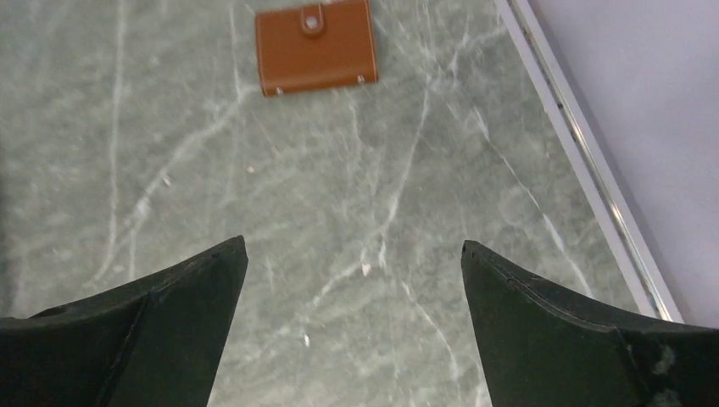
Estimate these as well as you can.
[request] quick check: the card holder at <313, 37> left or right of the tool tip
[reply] Left, as far as I can tell.
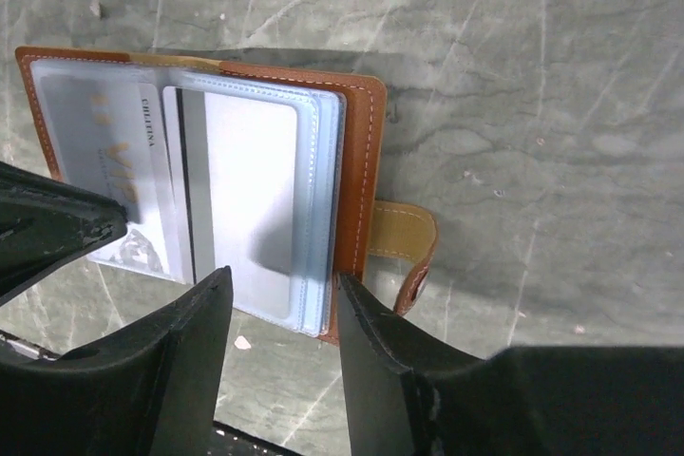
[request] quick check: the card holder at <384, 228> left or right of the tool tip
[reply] Right, as far as I can tell.
